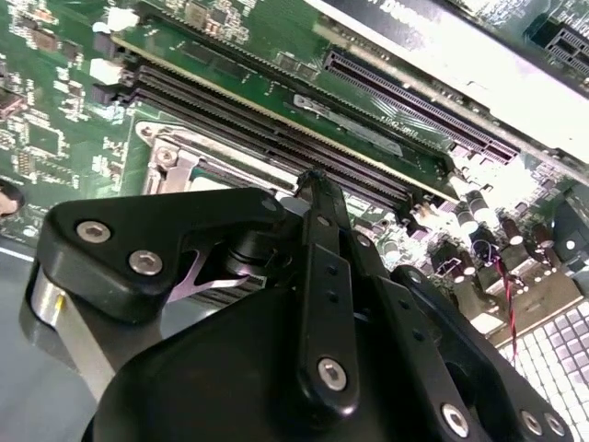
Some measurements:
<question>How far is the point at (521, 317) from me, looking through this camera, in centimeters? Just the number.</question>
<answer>19.2</answer>
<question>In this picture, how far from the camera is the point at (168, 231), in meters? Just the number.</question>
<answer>0.085</answer>
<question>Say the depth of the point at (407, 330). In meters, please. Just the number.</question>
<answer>0.084</answer>
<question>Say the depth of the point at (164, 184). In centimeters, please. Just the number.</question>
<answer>18.0</answer>
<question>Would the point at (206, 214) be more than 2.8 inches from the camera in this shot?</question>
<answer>yes</answer>
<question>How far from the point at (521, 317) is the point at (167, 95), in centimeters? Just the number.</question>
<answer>20.8</answer>
